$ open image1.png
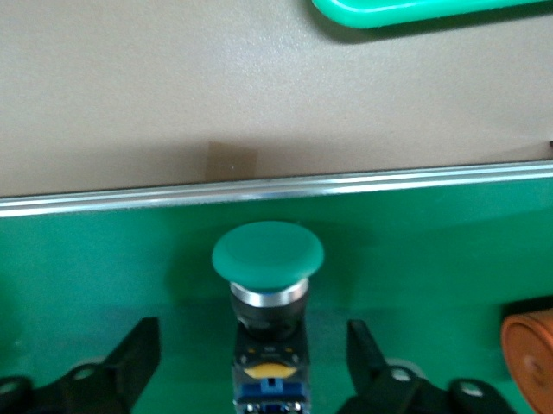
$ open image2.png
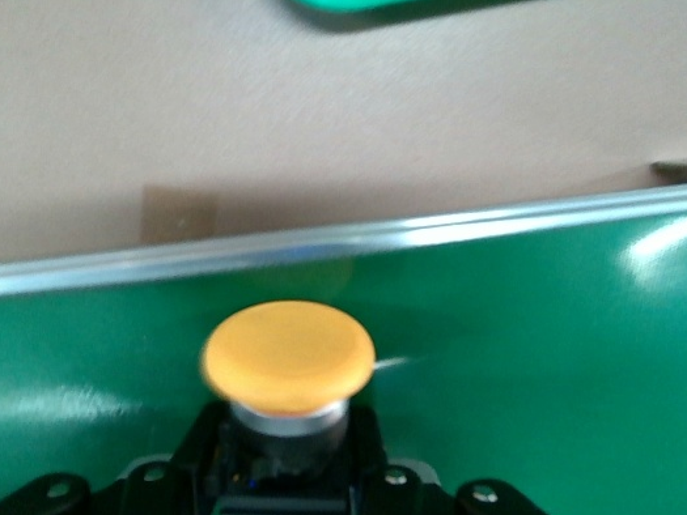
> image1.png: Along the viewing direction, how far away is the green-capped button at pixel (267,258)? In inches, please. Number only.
5.1
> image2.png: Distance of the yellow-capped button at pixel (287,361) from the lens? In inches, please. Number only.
4.9
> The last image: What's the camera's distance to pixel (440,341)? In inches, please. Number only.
5.7
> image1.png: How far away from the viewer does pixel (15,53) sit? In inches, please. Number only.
7.2
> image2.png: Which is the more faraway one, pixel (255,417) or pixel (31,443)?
pixel (31,443)
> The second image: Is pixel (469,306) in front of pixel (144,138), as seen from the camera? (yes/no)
yes
